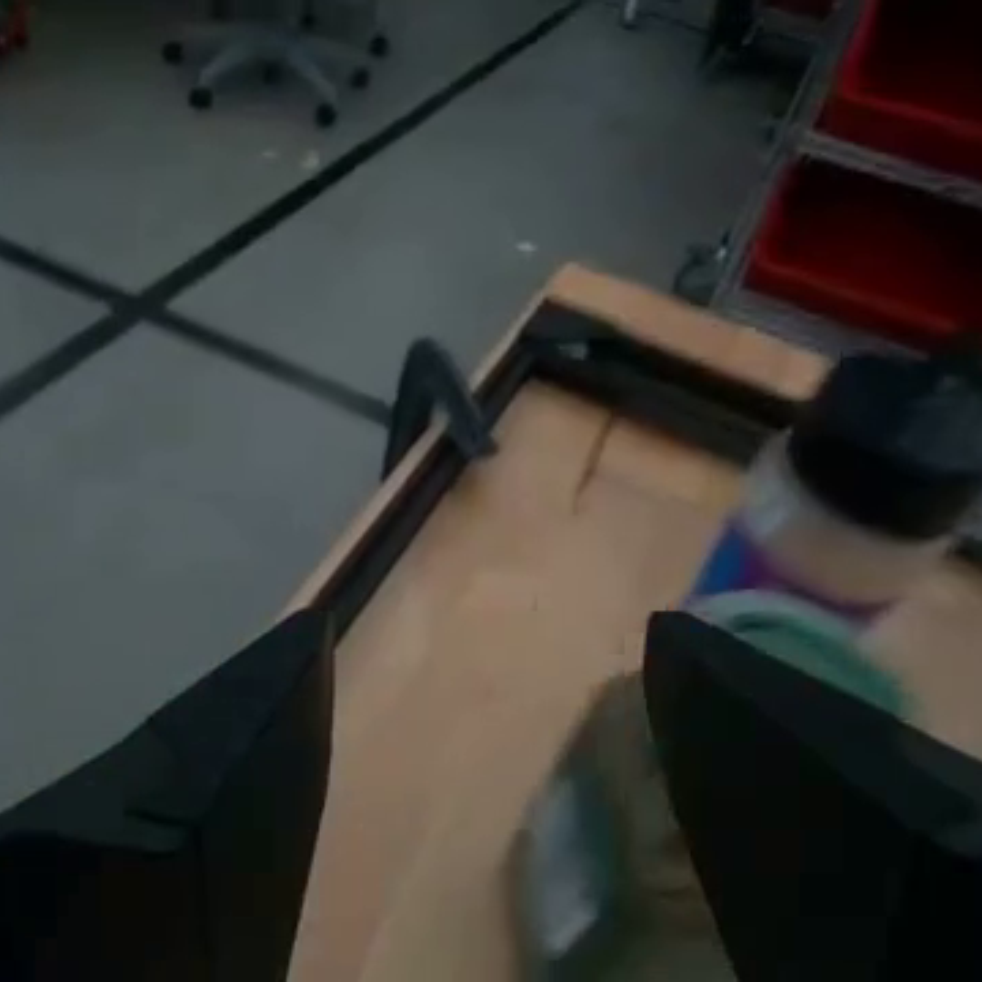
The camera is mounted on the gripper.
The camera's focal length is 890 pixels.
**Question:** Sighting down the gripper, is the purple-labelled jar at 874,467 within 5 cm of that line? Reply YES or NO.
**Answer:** NO

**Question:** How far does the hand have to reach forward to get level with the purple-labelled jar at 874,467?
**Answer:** 0.090 m

